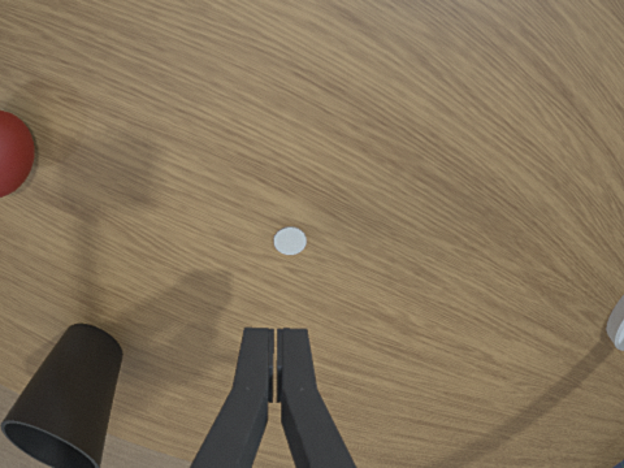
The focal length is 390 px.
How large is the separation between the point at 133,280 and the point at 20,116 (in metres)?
0.13

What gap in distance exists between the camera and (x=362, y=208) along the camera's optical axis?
0.726ft

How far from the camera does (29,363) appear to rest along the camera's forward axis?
297 millimetres

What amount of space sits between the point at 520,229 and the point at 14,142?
0.30m

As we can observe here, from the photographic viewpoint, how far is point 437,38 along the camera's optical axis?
0.17m

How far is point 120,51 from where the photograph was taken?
16.5 cm

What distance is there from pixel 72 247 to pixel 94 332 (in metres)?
0.08

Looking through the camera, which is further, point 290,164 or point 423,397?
point 423,397

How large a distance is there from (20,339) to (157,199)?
0.731ft

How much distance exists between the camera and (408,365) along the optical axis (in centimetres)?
30.2

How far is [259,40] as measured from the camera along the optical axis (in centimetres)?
16.9

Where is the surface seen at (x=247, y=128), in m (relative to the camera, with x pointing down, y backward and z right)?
(-0.054, -0.193, -0.032)

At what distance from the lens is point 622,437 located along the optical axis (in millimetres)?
495

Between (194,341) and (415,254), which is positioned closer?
(415,254)

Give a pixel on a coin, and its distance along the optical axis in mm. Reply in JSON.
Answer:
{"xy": [290, 241], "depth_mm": 229}

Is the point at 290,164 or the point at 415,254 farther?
the point at 415,254

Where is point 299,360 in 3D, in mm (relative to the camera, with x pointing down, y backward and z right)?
(42, -126, -4)

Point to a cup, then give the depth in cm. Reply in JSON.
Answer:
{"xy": [68, 401], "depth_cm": 20.2}

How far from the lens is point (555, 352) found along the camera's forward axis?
313 millimetres
